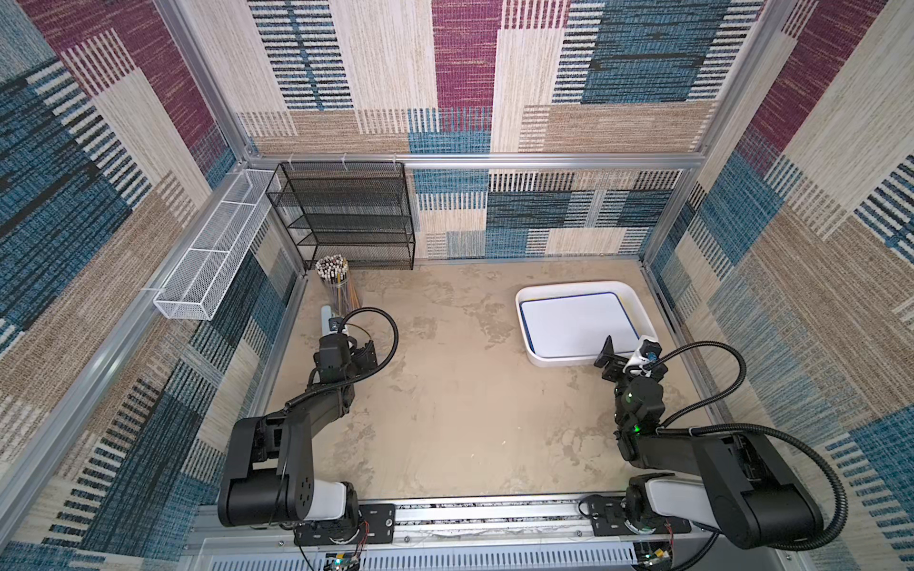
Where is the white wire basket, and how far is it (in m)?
(193, 290), 0.714 m
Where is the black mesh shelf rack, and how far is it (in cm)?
(360, 212), 111.5 cm
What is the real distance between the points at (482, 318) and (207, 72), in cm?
88.1
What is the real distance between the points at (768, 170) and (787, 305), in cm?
28.9
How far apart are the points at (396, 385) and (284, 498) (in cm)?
52.5
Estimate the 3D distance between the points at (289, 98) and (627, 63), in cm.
77.3
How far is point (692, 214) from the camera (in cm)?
102.5
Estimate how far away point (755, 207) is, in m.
0.806
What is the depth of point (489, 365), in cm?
97.3
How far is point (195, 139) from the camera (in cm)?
79.1
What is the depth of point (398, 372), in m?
0.978
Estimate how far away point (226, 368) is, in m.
0.876
